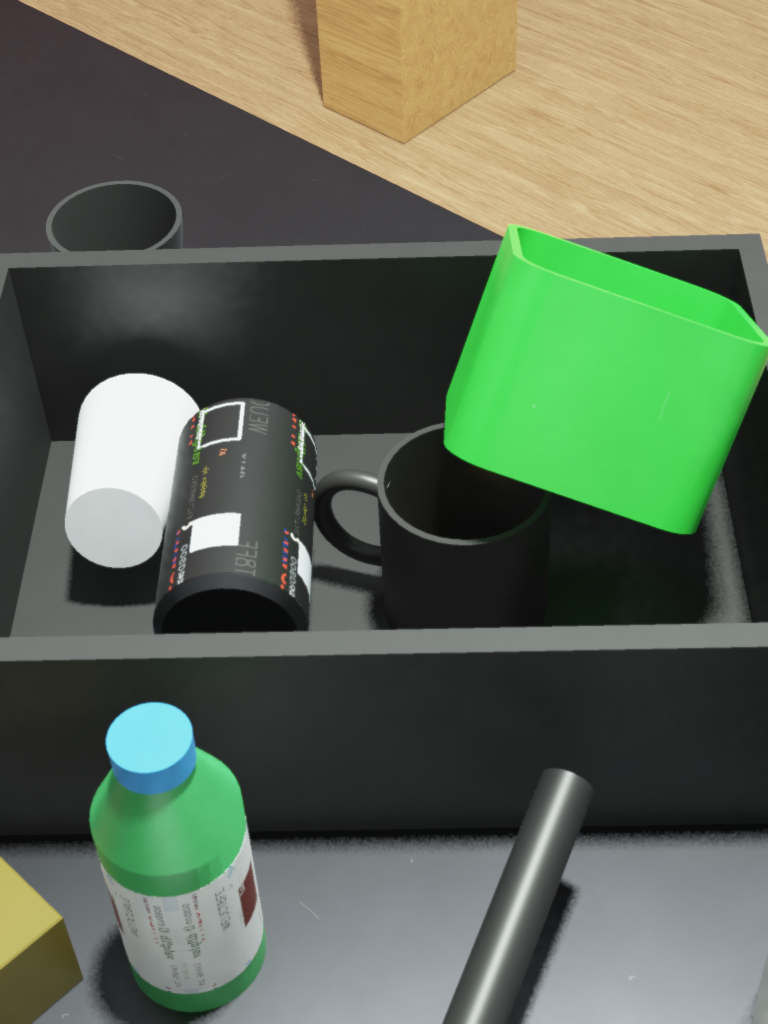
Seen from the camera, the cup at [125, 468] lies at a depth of 78 centimetres.
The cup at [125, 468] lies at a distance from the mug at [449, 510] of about 16 centimetres.
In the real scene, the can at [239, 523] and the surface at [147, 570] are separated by 14 centimetres, point to point.
